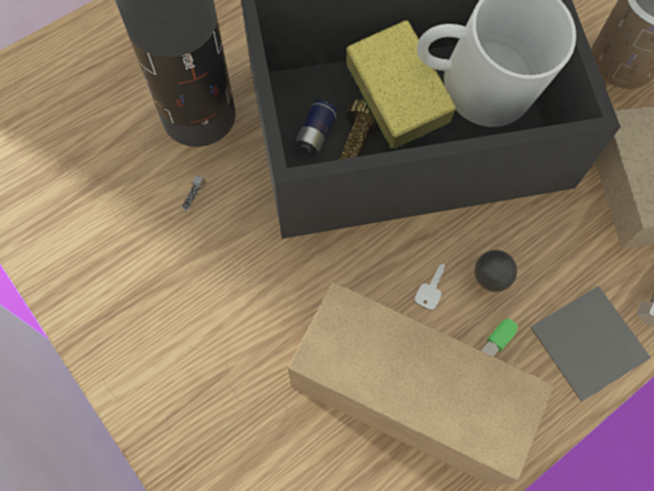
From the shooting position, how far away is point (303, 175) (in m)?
0.600

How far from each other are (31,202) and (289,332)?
283mm

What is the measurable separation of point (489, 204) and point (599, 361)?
0.183m

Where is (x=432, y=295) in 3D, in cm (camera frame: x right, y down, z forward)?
(9.9, 4.7, 68.6)

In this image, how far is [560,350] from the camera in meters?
0.668

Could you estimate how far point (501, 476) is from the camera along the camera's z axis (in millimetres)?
567

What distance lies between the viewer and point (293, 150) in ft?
2.431

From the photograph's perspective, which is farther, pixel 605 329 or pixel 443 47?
pixel 443 47

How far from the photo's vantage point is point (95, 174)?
0.732 m

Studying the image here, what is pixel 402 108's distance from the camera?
67.3cm

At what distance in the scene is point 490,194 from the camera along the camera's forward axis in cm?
70.4

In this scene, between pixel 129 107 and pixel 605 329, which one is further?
pixel 129 107

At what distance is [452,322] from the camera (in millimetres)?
680

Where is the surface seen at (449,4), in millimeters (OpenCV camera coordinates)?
(122, -240, 725)

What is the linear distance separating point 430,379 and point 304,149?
272 millimetres

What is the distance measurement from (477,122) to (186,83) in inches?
10.66

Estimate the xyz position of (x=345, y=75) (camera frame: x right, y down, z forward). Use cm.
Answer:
(1.9, -18.0, 77.5)

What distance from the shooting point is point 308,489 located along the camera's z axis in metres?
0.625

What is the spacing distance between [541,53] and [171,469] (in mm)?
498

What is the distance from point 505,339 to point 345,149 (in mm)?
236
